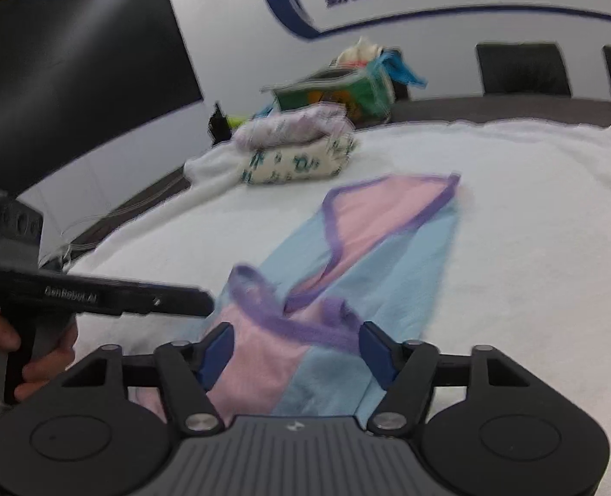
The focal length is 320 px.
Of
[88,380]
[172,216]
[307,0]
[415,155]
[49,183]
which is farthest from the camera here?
[307,0]

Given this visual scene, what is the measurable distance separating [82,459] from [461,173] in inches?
17.20

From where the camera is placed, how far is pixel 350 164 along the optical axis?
499 millimetres

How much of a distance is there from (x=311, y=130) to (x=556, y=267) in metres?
0.366

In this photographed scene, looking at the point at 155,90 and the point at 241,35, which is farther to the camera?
the point at 241,35

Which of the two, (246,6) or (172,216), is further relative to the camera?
(246,6)

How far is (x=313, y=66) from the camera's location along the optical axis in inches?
98.20

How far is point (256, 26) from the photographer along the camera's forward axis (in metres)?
2.433

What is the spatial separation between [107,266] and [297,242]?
0.325 m

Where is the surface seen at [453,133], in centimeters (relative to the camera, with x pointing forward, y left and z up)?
(52.0, -27.2, 21.0)

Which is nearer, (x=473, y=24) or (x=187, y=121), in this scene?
(x=473, y=24)

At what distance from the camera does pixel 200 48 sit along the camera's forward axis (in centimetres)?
237.2

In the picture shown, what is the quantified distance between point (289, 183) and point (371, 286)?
315 mm

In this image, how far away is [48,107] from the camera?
1.392 metres

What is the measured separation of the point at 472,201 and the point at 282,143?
297 millimetres

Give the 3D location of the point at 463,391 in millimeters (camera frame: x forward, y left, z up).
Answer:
(141, -83, -74)

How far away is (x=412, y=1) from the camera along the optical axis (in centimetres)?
182.5

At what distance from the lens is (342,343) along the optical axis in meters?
0.175

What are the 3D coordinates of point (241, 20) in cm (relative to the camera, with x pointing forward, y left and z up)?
(243.9, 58.2, 214.4)

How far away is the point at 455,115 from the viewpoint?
0.655 metres

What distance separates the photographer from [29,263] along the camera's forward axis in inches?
7.25

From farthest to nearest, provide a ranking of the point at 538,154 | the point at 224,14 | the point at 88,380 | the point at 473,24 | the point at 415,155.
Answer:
the point at 224,14 → the point at 473,24 → the point at 415,155 → the point at 538,154 → the point at 88,380

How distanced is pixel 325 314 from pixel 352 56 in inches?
75.20
